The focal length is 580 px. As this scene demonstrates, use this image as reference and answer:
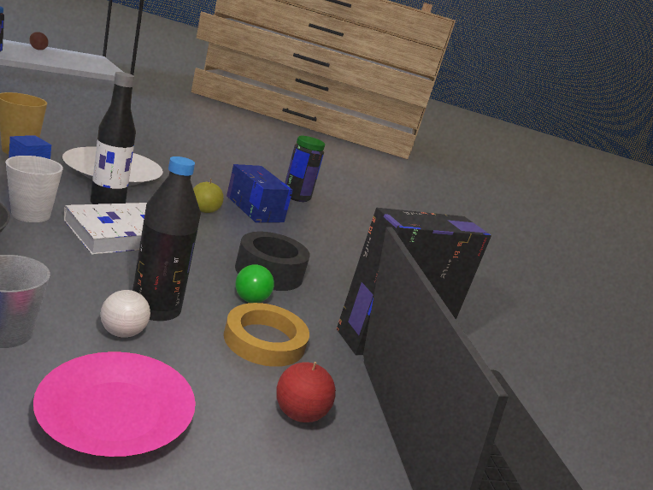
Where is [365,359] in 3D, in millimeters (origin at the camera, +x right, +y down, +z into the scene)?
(53, 155, 780)

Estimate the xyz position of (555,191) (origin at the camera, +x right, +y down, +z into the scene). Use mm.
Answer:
(889, -209, 2236)

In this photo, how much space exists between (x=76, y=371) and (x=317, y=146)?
789 millimetres

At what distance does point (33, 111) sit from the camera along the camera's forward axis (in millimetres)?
1080

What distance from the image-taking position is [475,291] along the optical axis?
1125 mm

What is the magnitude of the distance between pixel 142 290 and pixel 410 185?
1.128 m

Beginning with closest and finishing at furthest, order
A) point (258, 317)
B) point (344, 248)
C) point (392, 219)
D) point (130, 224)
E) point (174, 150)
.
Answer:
point (392, 219) → point (258, 317) → point (130, 224) → point (344, 248) → point (174, 150)

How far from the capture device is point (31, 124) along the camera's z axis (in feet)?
3.578

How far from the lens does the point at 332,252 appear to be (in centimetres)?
110.5

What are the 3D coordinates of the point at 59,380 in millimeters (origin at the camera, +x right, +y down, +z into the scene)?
(-271, 138, 582)

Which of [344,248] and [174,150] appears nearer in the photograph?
[344,248]

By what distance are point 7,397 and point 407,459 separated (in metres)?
0.412

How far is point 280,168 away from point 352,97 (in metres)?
0.669

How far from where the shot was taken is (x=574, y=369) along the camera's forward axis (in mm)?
941

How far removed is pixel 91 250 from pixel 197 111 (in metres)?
1.065

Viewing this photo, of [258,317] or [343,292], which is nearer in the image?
[258,317]

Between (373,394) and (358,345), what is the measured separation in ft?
0.275

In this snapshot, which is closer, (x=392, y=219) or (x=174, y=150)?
(x=392, y=219)

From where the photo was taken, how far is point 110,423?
564 millimetres

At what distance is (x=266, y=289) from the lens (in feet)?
2.719

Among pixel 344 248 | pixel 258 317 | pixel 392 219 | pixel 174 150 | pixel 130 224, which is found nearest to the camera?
pixel 392 219

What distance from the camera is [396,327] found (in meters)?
0.664

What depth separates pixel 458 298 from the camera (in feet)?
2.736
